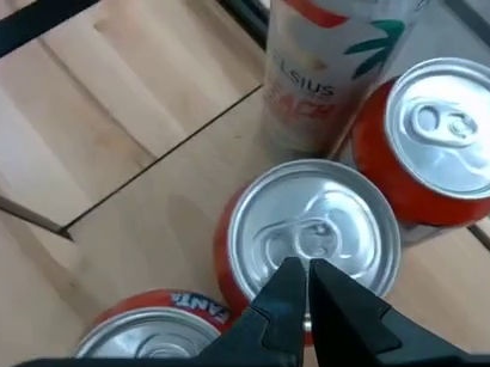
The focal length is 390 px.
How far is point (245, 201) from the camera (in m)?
0.119
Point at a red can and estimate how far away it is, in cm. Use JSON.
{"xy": [312, 237], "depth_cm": 12.0}
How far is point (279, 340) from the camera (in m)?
0.063
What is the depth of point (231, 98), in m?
0.314
